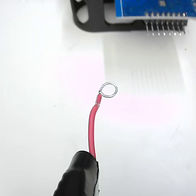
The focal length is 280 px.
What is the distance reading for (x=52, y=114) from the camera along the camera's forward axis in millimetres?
304

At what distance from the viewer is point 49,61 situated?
0.338 meters

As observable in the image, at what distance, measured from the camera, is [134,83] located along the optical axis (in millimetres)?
313

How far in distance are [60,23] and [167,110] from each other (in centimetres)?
18.5

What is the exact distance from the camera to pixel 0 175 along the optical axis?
27.4 centimetres

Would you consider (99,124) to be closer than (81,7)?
Yes

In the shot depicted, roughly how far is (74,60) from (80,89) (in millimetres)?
41

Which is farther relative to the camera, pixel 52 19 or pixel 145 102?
pixel 52 19

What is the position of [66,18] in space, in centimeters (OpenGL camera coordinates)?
(-4.4, 10.9, -37.2)

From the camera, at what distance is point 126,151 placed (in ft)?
0.910

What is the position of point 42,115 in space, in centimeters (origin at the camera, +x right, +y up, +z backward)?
(-6.1, -1.9, -30.4)

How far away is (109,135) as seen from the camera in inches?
11.29

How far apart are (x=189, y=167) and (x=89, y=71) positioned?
0.156m

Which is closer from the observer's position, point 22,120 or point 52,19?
point 22,120

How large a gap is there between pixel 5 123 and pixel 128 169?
147 mm

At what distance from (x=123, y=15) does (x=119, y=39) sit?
0.292ft

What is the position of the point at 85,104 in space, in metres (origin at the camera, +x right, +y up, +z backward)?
(-0.014, -0.006, -0.307)

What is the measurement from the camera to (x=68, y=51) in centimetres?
34.3

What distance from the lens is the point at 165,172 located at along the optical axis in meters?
0.263

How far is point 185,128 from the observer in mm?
283

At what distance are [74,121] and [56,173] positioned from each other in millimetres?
60
